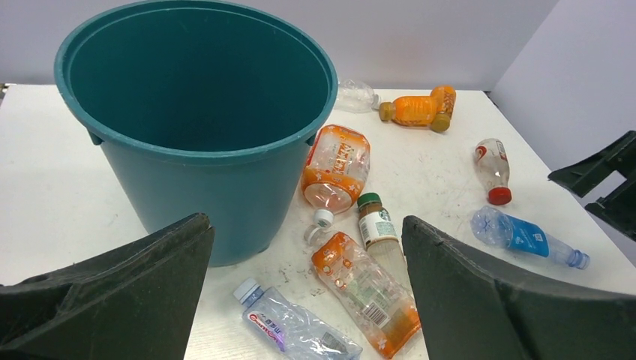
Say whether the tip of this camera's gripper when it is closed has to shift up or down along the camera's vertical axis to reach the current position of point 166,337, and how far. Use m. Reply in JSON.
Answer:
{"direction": "down", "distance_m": 0.034}

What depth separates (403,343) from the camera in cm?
40.4

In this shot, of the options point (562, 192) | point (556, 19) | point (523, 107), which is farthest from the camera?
point (523, 107)

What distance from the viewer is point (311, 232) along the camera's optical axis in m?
0.491

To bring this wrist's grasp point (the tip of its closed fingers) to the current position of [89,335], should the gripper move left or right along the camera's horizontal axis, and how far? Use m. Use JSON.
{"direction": "left", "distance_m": 0.045}

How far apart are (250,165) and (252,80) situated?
216mm

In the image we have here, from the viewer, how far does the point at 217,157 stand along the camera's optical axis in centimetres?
23.3

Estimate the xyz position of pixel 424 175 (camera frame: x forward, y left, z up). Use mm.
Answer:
(663, -222, 18)

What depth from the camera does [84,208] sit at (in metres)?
0.473

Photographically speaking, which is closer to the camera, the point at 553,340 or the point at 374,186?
the point at 553,340

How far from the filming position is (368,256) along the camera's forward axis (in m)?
0.455

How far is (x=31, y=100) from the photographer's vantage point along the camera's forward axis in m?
0.572

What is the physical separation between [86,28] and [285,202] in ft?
0.839

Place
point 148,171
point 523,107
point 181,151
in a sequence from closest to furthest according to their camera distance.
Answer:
1. point 181,151
2. point 148,171
3. point 523,107

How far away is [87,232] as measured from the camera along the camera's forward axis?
1.487ft

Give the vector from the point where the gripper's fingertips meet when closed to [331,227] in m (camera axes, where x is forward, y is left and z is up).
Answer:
(0.393, -0.031, -0.056)

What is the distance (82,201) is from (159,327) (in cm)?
48.4

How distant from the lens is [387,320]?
1.395 feet

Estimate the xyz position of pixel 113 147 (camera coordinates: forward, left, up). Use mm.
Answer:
(252, 159, 29)

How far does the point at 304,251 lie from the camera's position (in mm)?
504

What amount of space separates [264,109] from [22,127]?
0.428 m

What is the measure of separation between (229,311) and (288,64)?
0.325 metres

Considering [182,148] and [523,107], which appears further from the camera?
[523,107]

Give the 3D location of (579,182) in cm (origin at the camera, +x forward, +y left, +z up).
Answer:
(43.3, -35.6, 0.2)

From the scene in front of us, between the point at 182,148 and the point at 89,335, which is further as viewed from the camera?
the point at 182,148

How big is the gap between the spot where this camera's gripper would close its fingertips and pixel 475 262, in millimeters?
78

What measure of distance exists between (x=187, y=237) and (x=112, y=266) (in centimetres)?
3.8
